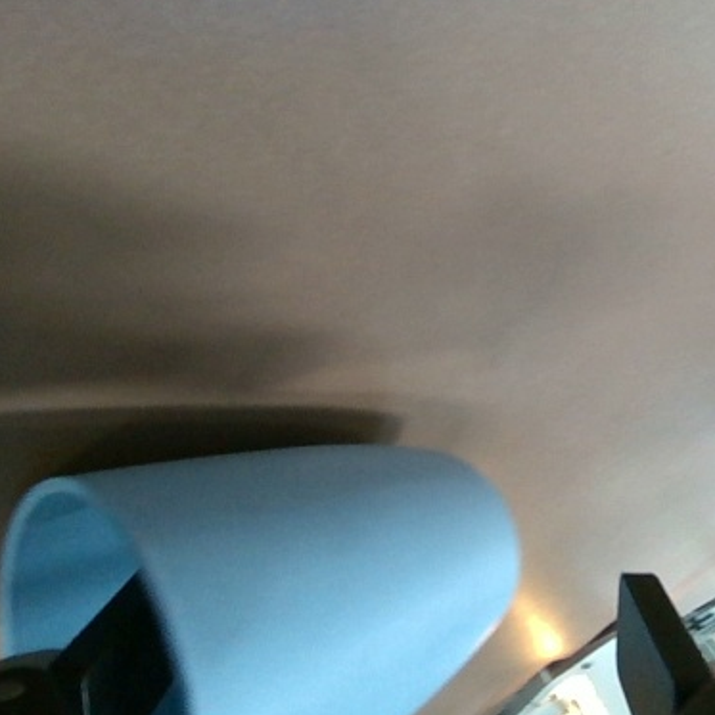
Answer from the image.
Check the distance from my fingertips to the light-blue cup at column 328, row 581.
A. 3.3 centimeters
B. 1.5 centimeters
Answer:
A
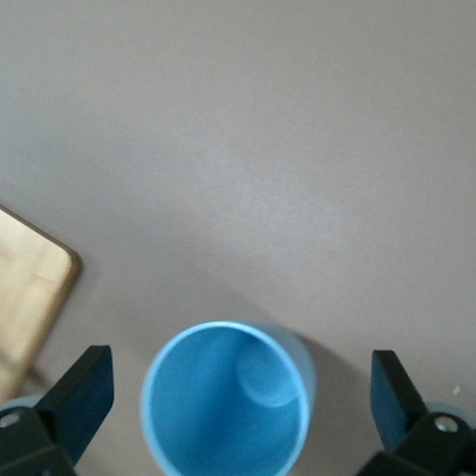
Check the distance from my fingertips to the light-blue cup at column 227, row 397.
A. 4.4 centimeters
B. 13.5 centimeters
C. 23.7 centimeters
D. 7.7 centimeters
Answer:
B
